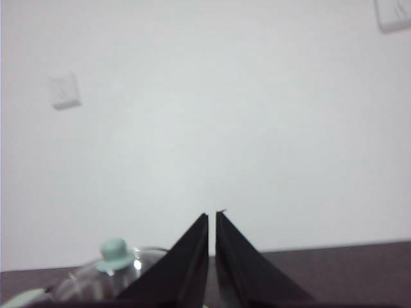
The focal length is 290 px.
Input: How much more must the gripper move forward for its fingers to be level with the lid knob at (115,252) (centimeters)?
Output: ~19.0 cm
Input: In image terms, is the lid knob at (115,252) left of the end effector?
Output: Yes
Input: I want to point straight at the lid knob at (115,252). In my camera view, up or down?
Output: Down
